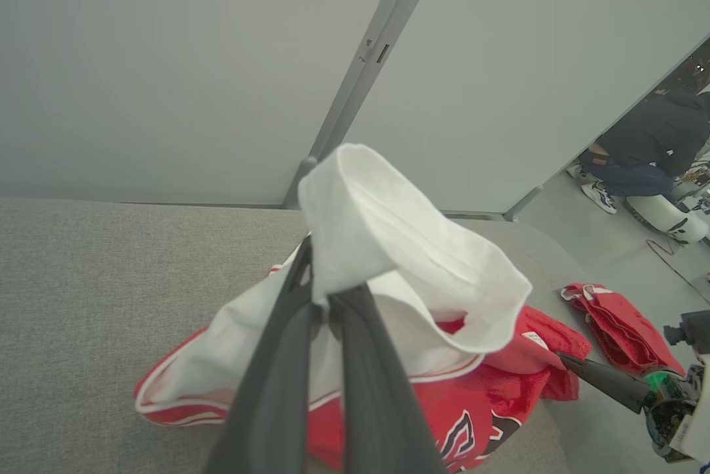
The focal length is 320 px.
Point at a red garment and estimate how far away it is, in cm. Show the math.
Pixel: (628, 338)
Edges: (602, 347), (643, 316)
Size in the image = √((643 - 602)² + (347 - 316)²) = 51 px
Physical size ≈ 7.0 cm
Depth = focal length × physical size / size in the image = 320 × 7.0 / 51 = 43.9 cm
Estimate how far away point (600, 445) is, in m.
0.334
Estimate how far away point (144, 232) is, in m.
0.300
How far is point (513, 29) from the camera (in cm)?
62.0
